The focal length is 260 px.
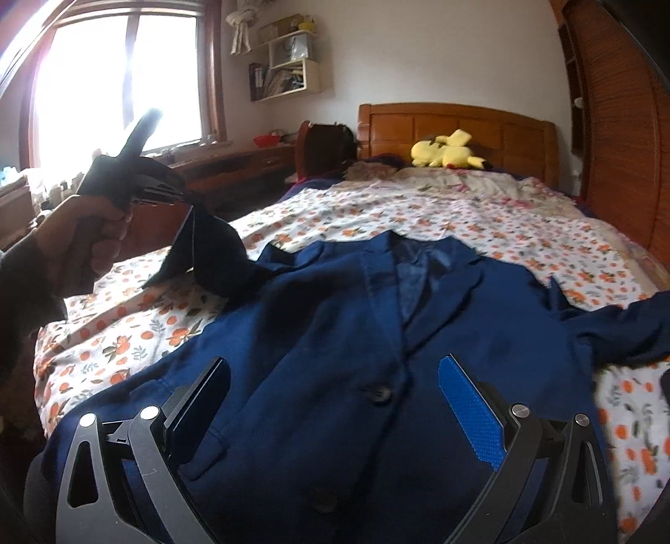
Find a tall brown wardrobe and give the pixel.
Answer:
(620,126)

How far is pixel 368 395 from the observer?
205mm

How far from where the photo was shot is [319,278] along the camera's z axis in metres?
0.36

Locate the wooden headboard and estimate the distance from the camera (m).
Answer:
(457, 126), 1.361 m

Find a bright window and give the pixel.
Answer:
(117,79)

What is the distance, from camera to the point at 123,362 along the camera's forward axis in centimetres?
24.0

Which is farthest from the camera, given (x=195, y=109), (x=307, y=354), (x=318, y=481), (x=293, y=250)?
(x=195, y=109)

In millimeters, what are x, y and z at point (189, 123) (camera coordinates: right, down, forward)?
(-1103, -1223, 1421)

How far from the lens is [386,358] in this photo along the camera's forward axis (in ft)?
0.81

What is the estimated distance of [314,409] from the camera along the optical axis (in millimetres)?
195

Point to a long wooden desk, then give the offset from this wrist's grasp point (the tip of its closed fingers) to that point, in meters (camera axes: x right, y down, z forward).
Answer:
(234, 161), offset (-0.614, -0.789, 1.218)

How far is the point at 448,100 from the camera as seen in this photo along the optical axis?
1.35m

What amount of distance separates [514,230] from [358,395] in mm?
655

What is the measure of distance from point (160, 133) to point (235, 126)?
25.27 inches

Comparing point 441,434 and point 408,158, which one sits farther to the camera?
point 408,158

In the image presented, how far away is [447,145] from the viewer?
1356 mm

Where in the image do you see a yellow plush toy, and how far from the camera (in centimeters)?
[444,152], 133.3 centimeters

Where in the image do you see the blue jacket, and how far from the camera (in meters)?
(335, 335), 0.282 meters

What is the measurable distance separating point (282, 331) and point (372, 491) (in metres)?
0.20

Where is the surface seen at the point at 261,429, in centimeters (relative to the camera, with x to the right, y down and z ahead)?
(-6.0, 11.7, 18.0)

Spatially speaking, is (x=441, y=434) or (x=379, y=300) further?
(x=379, y=300)

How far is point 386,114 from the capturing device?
1.56 meters

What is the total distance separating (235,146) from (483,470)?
2.23 meters
